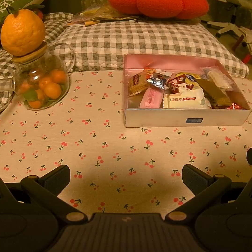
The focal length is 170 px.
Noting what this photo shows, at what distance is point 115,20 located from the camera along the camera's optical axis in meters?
0.51

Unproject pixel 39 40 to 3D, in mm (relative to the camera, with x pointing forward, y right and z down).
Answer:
(277, -168, -167)

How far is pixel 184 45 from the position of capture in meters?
0.41

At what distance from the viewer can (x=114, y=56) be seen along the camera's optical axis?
415 mm

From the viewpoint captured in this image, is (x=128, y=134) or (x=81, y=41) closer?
(x=128, y=134)

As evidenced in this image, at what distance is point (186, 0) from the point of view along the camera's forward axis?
40.8cm

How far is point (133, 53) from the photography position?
1.353 feet

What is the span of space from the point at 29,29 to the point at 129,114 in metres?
0.24

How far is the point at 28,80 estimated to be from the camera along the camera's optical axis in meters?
0.31

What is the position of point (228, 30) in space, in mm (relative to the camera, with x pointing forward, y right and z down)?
(1466, 1151, -1061)

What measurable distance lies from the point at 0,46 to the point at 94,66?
0.806ft

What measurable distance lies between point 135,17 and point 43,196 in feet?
1.96

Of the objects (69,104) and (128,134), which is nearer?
(128,134)

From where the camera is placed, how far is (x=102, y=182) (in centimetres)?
25.0

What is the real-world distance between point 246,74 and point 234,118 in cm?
25.7

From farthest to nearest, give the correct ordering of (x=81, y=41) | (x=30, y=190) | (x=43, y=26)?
(x=81, y=41) > (x=43, y=26) > (x=30, y=190)

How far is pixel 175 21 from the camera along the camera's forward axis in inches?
20.24
